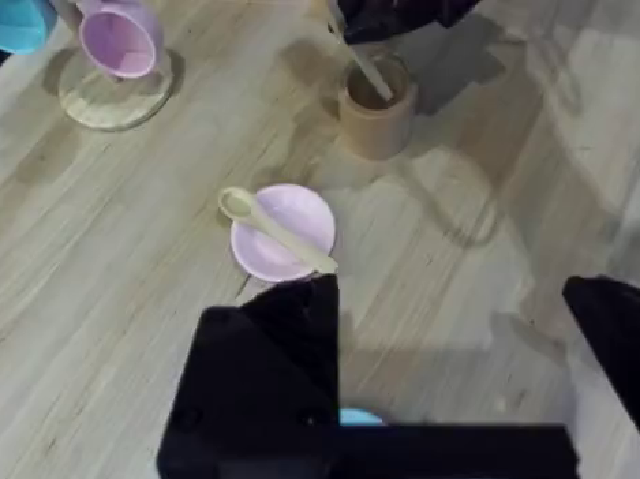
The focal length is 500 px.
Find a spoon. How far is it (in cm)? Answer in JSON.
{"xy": [242, 209], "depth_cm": 38.1}
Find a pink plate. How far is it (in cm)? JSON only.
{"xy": [296, 206], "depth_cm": 38.6}
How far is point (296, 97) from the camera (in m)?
0.428
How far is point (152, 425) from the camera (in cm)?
34.4
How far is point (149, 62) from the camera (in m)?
0.387
